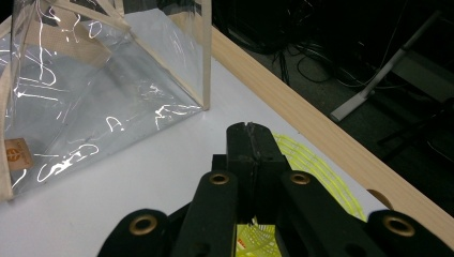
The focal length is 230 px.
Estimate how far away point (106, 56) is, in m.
0.290
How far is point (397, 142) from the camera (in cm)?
131.3
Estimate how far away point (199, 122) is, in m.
0.330
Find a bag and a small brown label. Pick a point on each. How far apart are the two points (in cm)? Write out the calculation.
Bag: pixel (106, 76), depth ≈ 35.0 cm
Small brown label: pixel (17, 152), depth ≈ 22.8 cm
Difference across the image ≈ 10.5 cm
Depth difference = 35.0 - 22.8 = 12.2 cm
Total distance = √(difference across the image² + depth difference²) = √(10.5² + 12.2²) = 16.1 cm
